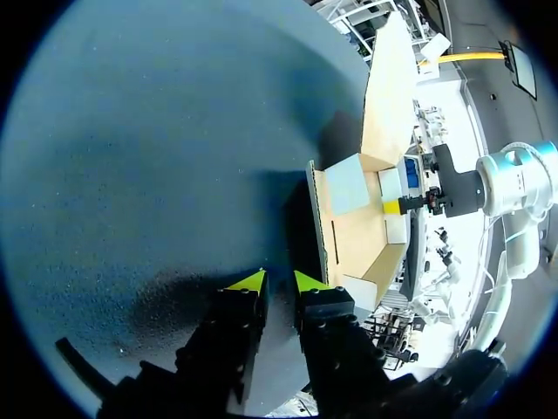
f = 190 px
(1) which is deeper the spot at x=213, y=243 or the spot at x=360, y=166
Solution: The spot at x=360, y=166.
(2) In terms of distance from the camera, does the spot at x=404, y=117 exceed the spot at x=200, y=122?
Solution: Yes
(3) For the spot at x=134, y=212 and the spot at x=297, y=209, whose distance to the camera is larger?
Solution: The spot at x=297, y=209 is more distant.
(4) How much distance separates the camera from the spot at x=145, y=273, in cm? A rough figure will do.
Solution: Around 7 centimetres.
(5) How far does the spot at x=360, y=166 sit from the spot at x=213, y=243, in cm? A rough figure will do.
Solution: Approximately 12 centimetres.
